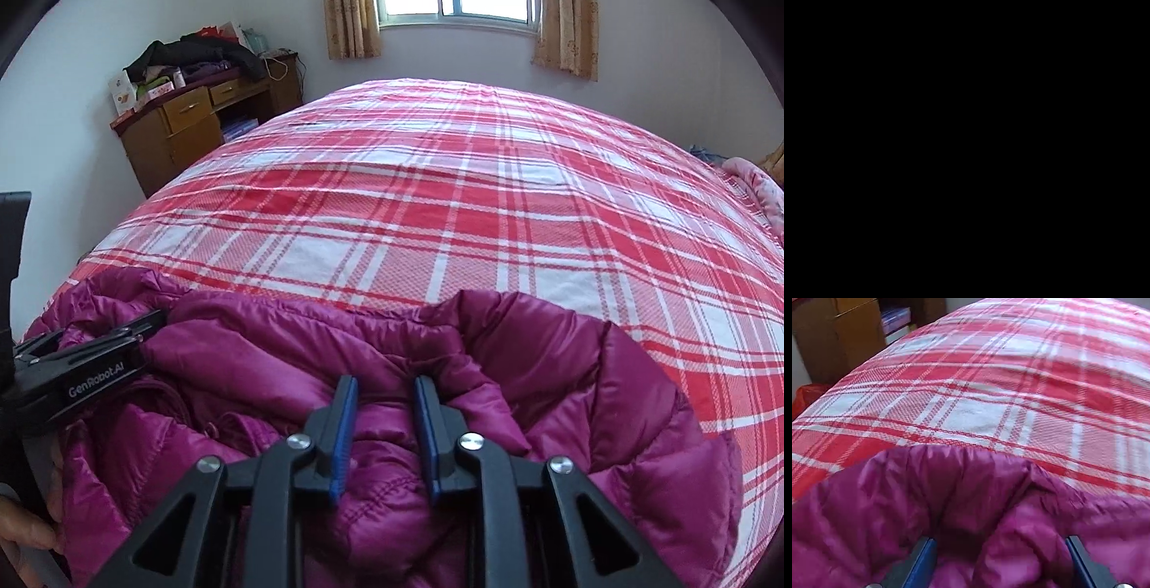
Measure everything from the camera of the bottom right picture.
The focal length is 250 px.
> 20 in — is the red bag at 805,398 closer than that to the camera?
No
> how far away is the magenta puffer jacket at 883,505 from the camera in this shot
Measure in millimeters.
Looks like 115 mm.
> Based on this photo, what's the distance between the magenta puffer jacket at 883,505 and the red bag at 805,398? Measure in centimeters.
About 148.9 cm apart.
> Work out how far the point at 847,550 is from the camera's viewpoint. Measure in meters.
I'd say 0.102 m.
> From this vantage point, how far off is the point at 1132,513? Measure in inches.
Somewhere near 4.0 in.
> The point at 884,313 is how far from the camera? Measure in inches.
Roughly 57.4 in from the viewpoint.
